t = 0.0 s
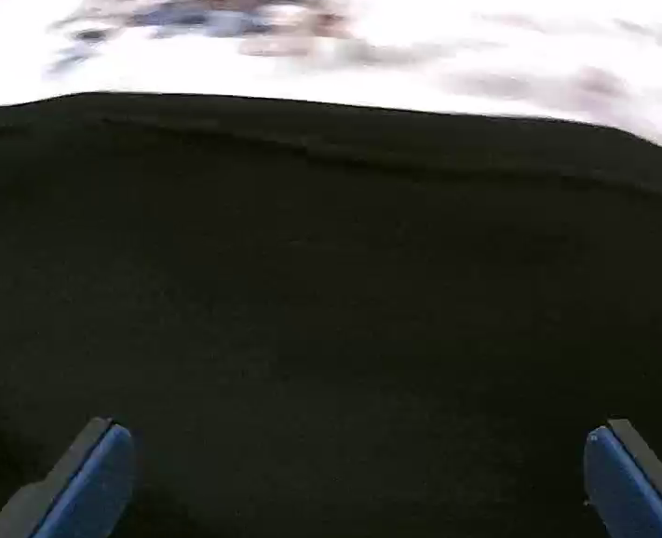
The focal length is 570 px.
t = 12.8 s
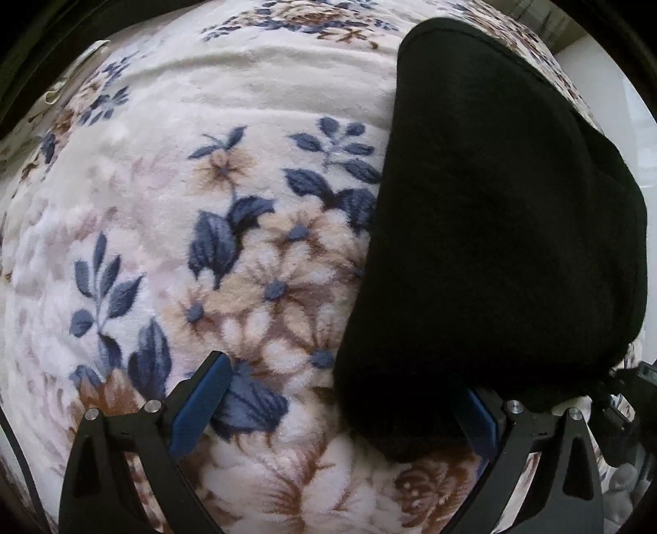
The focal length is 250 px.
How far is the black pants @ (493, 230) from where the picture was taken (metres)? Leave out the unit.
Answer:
0.099
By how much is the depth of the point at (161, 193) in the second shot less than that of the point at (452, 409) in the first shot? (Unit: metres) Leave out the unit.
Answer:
0.079
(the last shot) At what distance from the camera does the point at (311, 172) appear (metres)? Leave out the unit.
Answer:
0.139
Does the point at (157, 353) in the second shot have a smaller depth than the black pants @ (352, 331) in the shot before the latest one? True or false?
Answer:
true
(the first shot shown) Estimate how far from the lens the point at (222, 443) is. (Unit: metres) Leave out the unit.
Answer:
0.205
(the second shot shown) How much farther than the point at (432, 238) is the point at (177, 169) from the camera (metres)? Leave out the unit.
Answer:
0.021
